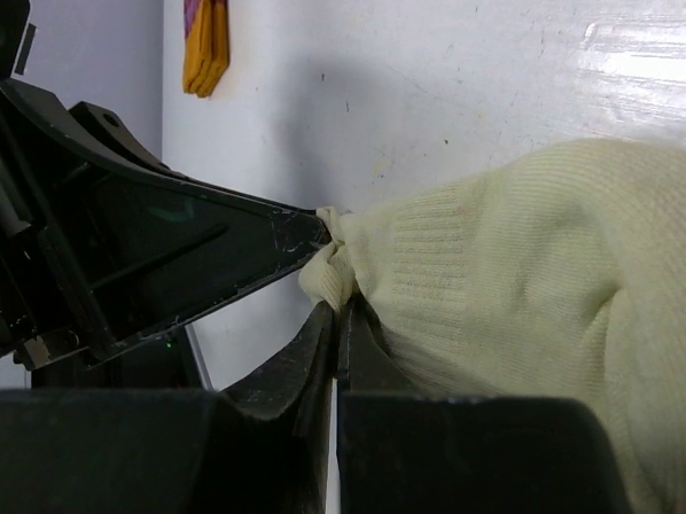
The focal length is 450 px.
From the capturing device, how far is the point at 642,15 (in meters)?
0.07

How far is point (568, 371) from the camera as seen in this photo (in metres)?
0.08

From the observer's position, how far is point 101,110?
7.83 inches

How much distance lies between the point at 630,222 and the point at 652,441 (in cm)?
3.3

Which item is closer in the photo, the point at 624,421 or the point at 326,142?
the point at 624,421

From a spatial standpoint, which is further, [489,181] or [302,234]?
[302,234]

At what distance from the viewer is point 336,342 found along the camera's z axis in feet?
0.37

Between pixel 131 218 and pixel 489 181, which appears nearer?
pixel 489 181

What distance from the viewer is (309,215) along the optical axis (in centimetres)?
15.7

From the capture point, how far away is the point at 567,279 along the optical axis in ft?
0.27

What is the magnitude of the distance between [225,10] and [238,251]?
224 millimetres

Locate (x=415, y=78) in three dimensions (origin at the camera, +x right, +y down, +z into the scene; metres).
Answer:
(0.021, -0.051, 0.128)

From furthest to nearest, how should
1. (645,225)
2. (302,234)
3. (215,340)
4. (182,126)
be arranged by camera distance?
1. (182,126)
2. (215,340)
3. (302,234)
4. (645,225)

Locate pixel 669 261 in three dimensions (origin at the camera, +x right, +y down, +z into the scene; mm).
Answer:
(47, 1, 63)

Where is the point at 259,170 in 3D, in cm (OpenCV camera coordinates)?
(-4.7, -4.9, 25.8)

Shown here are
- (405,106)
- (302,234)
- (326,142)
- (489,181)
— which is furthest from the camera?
(326,142)

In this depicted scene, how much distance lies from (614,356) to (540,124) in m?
0.05

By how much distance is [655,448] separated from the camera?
6.5cm

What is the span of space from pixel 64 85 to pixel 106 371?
383 millimetres

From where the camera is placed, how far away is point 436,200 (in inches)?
4.41

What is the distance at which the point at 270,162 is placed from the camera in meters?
0.24

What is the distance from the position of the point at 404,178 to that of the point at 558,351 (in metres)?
0.07
